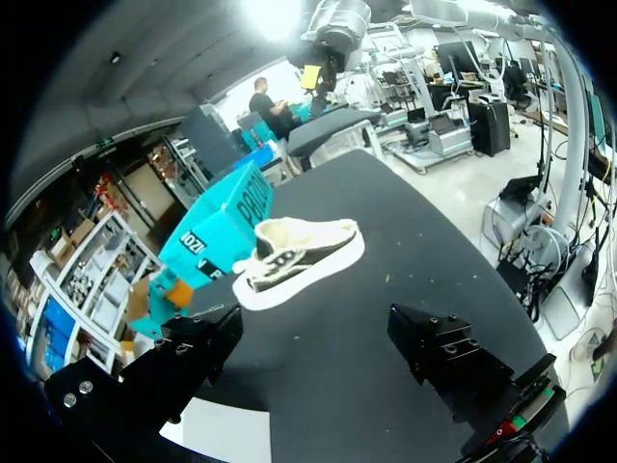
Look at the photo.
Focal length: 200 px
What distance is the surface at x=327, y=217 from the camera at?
The camera is 48.7 centimeters from the surface at x=327, y=217.

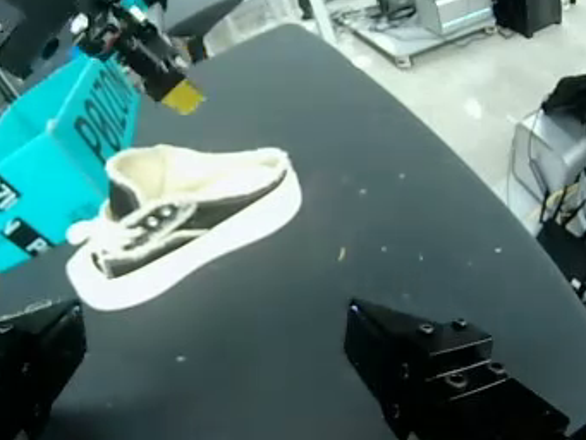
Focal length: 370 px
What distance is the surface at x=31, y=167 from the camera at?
The camera is 36.6 centimeters from the surface at x=31, y=167.

